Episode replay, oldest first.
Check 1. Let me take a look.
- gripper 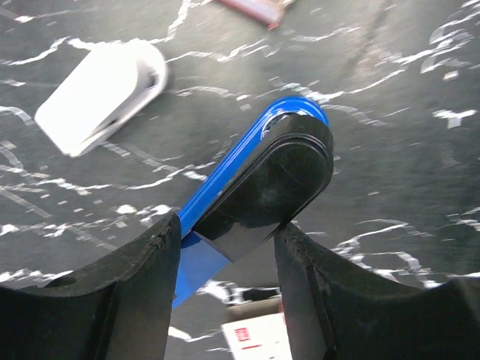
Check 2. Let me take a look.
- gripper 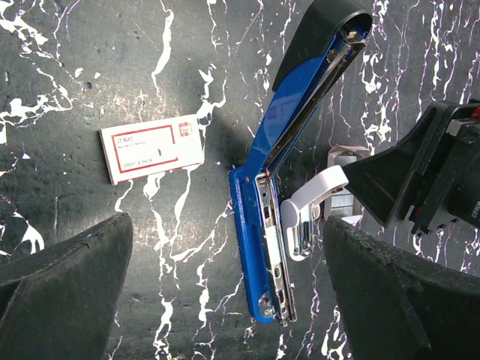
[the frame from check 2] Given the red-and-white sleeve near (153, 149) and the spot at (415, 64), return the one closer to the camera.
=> I'd say the red-and-white sleeve near (153, 149).
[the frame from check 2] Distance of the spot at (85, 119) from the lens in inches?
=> Estimated at 8.6 inches.
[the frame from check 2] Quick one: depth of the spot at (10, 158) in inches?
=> It's roughly 7.9 inches from the lens.
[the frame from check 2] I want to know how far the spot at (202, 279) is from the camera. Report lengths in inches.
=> I'd estimate 10.9 inches.
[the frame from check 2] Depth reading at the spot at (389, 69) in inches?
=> I'd estimate 14.3 inches.
